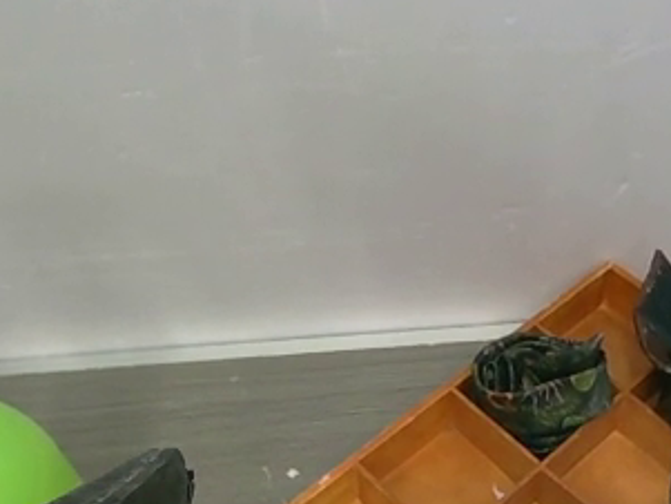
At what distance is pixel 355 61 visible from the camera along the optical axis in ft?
1.752

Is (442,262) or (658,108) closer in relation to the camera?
(658,108)

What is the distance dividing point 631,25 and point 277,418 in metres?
0.352

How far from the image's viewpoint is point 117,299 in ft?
2.204

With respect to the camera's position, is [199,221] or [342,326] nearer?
[199,221]

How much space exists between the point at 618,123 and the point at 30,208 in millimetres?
389

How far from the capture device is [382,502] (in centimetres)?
54.2

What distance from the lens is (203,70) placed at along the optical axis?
1.772 feet

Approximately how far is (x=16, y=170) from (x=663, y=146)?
41.9 centimetres

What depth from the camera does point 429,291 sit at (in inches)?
26.31

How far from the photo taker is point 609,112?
21.98 inches

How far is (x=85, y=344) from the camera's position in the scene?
0.699 metres

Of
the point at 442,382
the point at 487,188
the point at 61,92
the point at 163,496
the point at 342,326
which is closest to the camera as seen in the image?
the point at 163,496

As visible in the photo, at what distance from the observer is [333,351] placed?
2.214 ft

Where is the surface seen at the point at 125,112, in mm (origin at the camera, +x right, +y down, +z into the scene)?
(-124, -82, 560)

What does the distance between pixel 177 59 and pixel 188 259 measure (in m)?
0.160

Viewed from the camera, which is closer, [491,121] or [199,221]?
[491,121]

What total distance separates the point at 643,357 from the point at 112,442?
383 mm

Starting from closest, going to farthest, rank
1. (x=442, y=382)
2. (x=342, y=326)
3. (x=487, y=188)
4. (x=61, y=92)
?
1. (x=61, y=92)
2. (x=487, y=188)
3. (x=442, y=382)
4. (x=342, y=326)

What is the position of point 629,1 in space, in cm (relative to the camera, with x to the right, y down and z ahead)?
(16.9, -14.3, 50.6)

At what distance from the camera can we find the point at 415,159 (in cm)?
58.4

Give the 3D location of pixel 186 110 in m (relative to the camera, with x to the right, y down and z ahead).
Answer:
(-0.088, -0.084, 0.558)

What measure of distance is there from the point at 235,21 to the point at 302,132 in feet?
0.270
